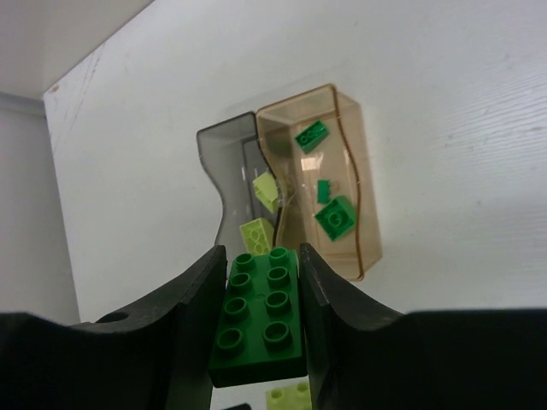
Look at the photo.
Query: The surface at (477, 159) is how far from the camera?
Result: Roughly 269 mm from the viewpoint.
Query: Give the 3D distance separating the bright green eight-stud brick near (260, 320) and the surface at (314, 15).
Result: My estimate is 327 mm.
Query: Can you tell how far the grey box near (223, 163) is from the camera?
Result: It's 384 mm away.
